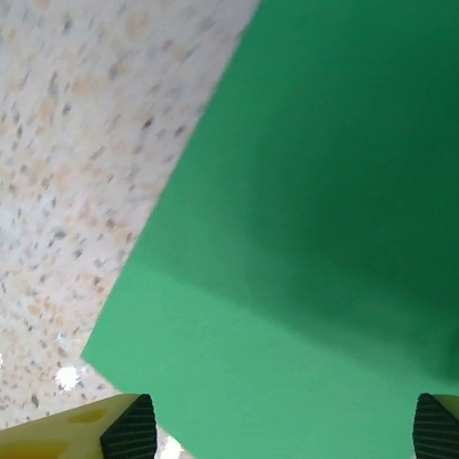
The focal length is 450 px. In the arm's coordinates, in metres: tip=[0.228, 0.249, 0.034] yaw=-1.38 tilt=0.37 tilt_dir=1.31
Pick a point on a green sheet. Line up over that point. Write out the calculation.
Green sheet: pixel (400, 200)
Where the gripper would land: (319, 351)
Error right in the image ≈ 0.018 m
Error up in the image ≈ 0.042 m
Image right, in the arm's axes = (cos(yaw), sin(yaw)) = (cos(-1.38), sin(-1.38)) = (0.190, -0.982)
Image up, in the arm's axes = (-sin(yaw), cos(yaw)) = (0.982, 0.190)
Move = error right × image right + error up × image up = 0.018 × (0.190, -0.982) + 0.042 × (0.982, 0.190) = (0.045, -0.010) m
Goal = tip + move = (0.228, 0.249) + (0.045, -0.010) = (0.273, 0.239) m
Distance to move = √(0.045² + (-0.010)²) = 0.046 m
Lined up before the move (within 0.02 m)? 0.046 ≥ 0.02, so no
